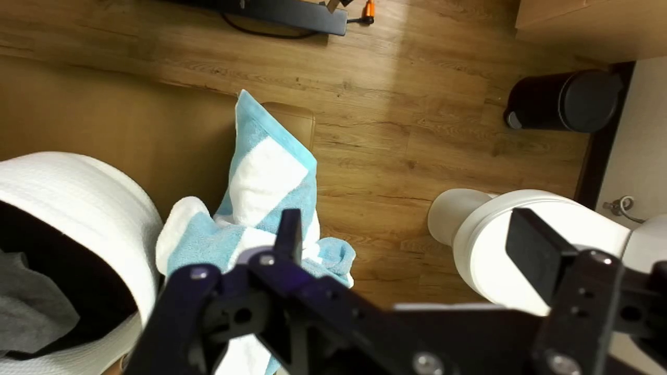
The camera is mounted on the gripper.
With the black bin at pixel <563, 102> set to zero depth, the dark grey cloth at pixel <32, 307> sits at -578 mm.
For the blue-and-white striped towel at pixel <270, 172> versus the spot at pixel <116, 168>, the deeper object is the spot at pixel <116, 168>.
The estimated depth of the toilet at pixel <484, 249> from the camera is 1057 mm.
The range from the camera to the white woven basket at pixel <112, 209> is 617 mm.
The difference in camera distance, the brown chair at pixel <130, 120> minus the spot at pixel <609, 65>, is -745 mm.
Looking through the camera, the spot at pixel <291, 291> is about 96 mm away.
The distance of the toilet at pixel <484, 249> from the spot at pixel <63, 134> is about 1033 mm.
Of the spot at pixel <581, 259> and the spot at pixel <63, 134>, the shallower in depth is the spot at pixel <581, 259>.
